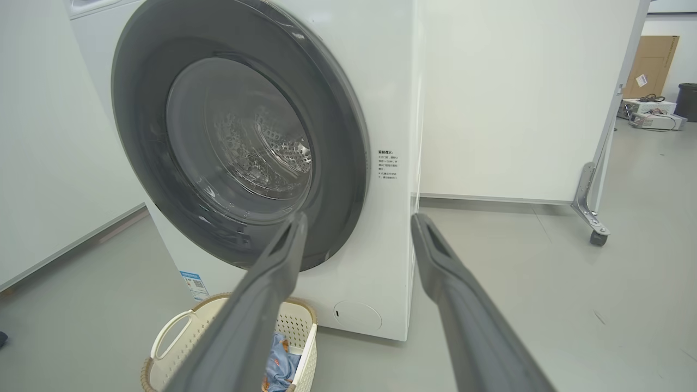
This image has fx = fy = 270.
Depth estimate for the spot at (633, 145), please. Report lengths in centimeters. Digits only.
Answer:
156.5
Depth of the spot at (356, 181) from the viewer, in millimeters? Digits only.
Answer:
381
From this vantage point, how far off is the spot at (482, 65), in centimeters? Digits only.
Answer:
80.3
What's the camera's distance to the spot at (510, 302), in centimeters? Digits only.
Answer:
66.4
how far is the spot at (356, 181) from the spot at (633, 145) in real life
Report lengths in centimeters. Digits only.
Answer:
214.3
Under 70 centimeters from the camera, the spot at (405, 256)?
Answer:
yes
